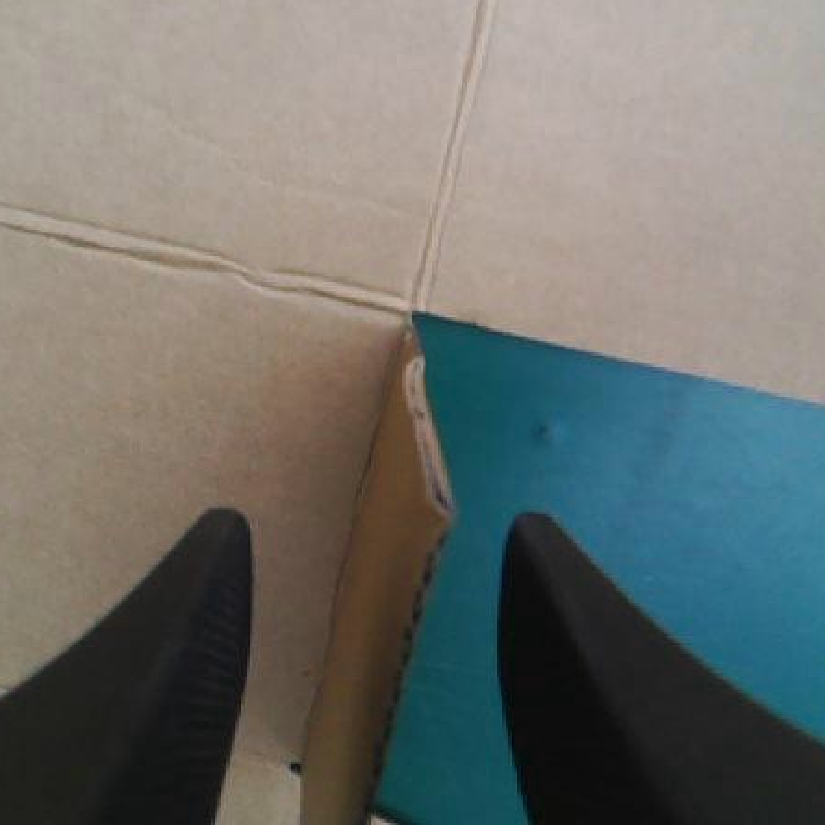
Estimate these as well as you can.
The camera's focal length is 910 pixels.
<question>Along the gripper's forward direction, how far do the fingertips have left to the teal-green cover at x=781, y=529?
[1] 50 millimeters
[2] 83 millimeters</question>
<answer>[1]</answer>
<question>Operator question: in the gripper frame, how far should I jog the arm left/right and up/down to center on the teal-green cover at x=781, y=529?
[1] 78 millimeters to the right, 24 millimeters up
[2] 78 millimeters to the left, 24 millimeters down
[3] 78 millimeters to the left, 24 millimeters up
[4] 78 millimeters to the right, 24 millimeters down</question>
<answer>[4]</answer>
